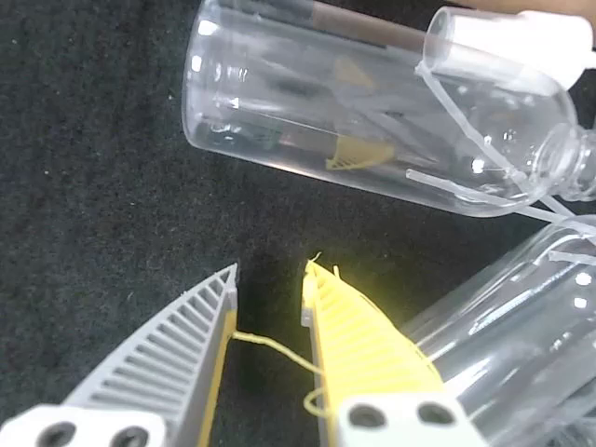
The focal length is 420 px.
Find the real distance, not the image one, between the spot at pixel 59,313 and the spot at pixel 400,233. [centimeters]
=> 10.8 centimetres.
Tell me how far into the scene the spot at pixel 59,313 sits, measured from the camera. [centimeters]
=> 12.8 centimetres.
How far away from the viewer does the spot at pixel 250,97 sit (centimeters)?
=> 11.9 centimetres.
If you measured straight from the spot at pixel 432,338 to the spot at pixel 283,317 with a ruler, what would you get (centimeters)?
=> 4.7 centimetres.
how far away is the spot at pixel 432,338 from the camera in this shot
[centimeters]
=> 13.3 centimetres.
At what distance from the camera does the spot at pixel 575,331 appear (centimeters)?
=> 13.4 centimetres.
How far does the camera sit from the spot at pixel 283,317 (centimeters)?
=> 13.2 centimetres.
